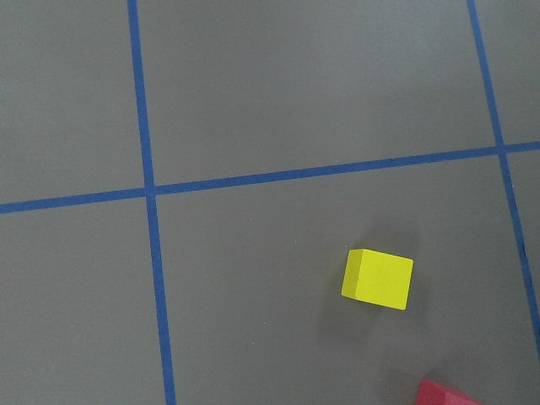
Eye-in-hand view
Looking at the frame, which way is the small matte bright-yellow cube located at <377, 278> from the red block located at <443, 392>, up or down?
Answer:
up
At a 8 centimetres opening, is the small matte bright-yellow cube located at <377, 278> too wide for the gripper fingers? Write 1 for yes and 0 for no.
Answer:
0
